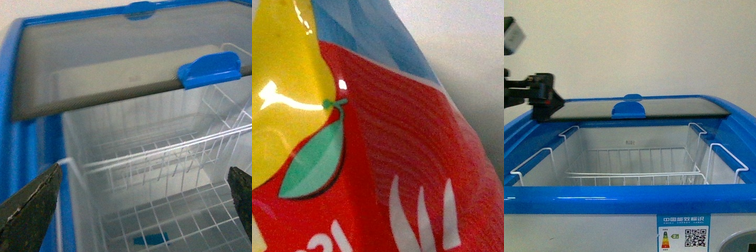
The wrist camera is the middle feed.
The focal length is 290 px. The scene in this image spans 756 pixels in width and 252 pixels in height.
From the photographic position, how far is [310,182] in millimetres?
57

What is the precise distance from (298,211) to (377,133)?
0.022m

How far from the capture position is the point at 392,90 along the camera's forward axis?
0.203ft

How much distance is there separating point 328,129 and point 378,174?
0.014 metres

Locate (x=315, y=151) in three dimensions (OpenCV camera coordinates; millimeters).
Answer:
(-12, 5, 57)

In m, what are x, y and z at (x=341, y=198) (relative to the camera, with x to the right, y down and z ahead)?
(-0.007, 0.014, 0.056)

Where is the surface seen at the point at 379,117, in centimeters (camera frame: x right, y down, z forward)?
(0.0, -0.2, 6.0)

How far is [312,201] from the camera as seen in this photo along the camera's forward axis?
0.056 metres

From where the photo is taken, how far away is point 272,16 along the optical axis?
0.057 metres

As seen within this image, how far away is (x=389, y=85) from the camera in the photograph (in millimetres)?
62

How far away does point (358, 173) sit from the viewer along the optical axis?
58 mm

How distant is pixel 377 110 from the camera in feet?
0.196

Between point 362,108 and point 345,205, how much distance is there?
0.78 inches

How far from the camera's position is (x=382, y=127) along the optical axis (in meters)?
0.060

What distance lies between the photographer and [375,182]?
59 mm
